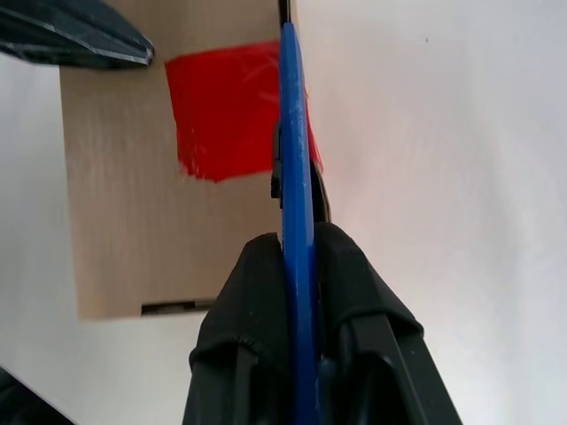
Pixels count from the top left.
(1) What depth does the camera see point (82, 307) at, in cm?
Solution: 12.3 cm
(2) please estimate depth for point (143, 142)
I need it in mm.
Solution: 124 mm
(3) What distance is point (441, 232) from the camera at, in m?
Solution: 0.184 m
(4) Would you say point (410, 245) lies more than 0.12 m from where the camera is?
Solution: Yes
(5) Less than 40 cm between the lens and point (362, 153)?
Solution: Yes
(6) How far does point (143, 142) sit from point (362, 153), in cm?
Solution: 11.4 cm
